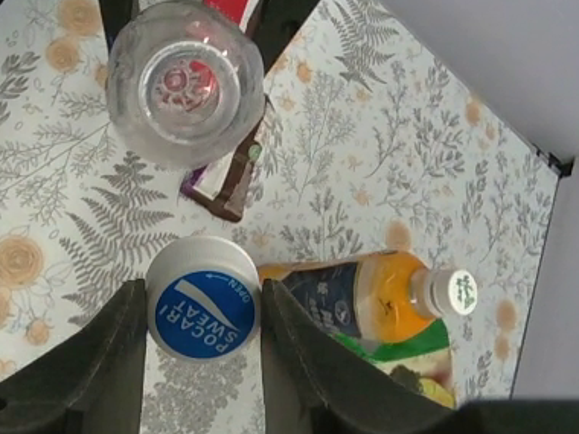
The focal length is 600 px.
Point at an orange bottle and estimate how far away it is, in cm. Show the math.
Pixel: (378, 299)
Edge pixels: (364, 255), (375, 344)
Apparent size = √((375 − 364)² + (344 − 255)²) = 90 px
Actual size ≈ 6.3 cm
Depth = focal length × actual size / apparent size = 600 × 6.3 / 90 = 42.0 cm
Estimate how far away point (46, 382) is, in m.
0.09
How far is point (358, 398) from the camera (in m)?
0.08
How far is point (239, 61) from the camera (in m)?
0.20
